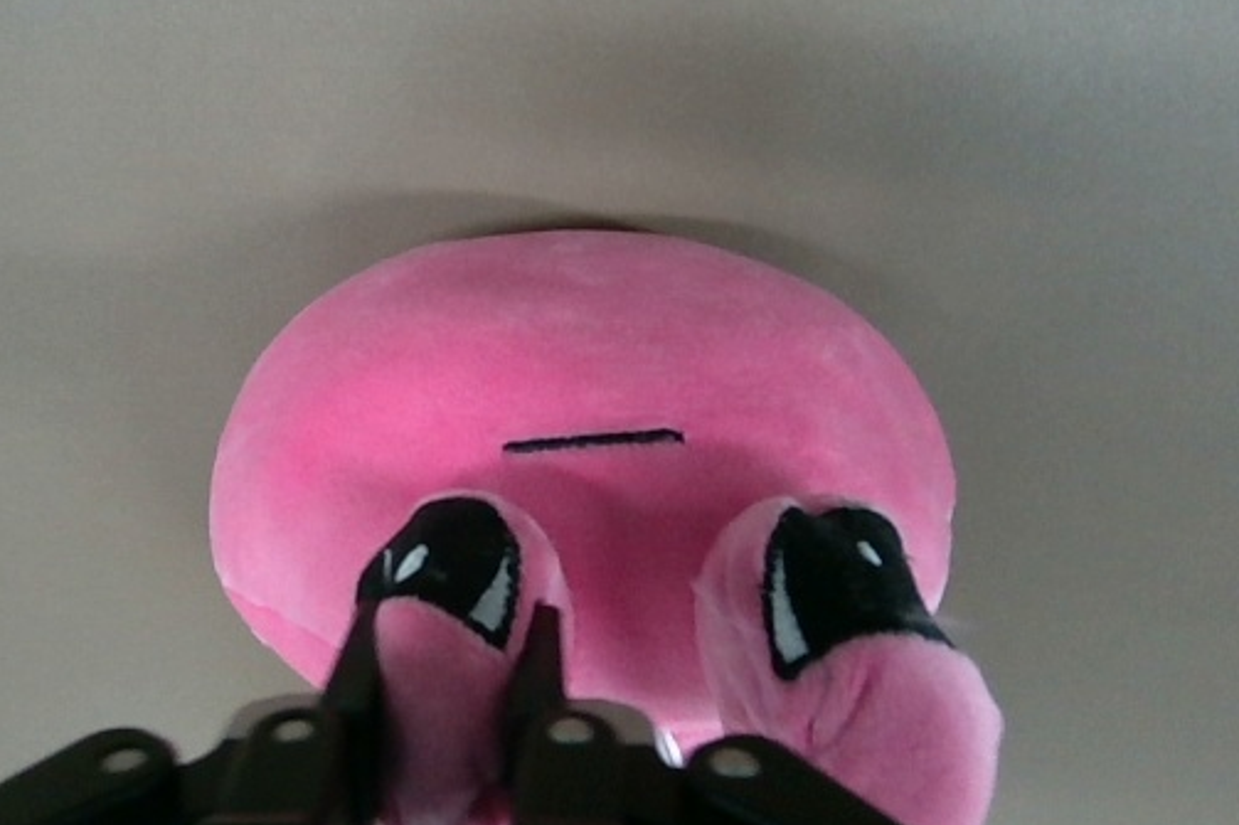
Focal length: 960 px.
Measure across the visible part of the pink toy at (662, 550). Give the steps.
Real span ≈ 17.3 cm
Edge pixels: (224, 586), (948, 528)
Span in pixels = √((948 - 224)² + (586 - 528)²) = 726 px
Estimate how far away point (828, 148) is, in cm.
29.1
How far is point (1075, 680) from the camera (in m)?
0.365
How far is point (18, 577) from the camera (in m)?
0.348
